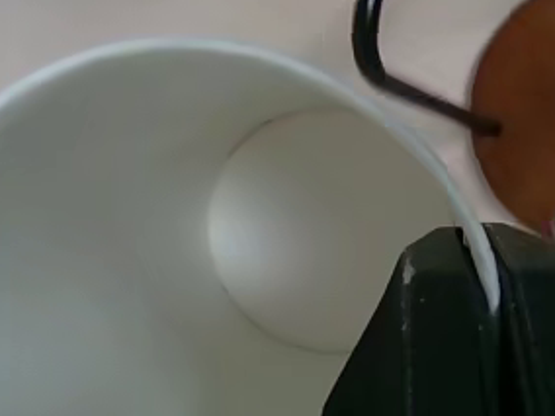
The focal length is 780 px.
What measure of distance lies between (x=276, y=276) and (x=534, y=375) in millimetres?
97

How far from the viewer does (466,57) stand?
0.286 meters

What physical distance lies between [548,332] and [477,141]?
22.4 cm

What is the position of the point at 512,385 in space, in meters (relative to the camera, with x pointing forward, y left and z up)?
(0.065, -0.020, -0.015)

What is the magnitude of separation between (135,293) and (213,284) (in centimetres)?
2.4

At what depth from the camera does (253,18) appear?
339 mm

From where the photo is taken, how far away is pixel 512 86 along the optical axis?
0.274 m

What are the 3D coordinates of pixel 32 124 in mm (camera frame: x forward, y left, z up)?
(84, 25, 9)

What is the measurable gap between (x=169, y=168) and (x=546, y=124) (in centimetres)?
17.8

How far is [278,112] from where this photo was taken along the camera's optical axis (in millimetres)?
141

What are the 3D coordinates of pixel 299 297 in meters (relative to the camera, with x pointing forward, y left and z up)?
(0.158, -0.005, -0.018)

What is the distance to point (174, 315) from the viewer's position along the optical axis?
149 millimetres

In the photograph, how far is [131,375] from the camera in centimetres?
13.1

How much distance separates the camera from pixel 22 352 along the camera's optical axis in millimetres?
105

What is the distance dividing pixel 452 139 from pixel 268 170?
0.156 meters

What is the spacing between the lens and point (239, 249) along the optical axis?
15.7 cm

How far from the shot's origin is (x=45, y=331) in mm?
111
